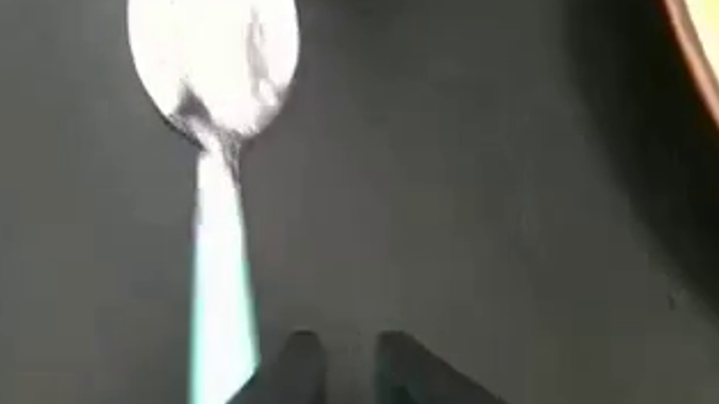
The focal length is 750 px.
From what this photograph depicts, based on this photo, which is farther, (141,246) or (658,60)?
(658,60)

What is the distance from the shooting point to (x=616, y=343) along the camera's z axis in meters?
0.172

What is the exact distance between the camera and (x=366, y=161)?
17.6 centimetres

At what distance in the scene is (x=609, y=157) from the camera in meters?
0.183

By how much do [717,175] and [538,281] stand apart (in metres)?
0.051

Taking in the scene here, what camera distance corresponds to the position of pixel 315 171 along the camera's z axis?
17.5cm

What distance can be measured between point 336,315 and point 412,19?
0.245ft

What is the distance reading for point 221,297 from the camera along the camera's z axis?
0.165m

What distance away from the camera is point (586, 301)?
174 millimetres

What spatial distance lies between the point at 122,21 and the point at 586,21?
0.113 meters

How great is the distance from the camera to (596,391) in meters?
0.169

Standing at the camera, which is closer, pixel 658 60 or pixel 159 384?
pixel 159 384

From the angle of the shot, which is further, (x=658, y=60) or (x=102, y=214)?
(x=658, y=60)

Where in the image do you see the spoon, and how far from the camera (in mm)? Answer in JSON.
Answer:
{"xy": [212, 63], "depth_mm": 175}

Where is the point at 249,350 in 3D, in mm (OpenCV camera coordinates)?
(-25, 33, 163)

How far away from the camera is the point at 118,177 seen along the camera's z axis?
169 millimetres

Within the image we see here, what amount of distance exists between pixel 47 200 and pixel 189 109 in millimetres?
39

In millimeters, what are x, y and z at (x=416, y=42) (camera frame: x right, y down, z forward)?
(13, -38, 185)
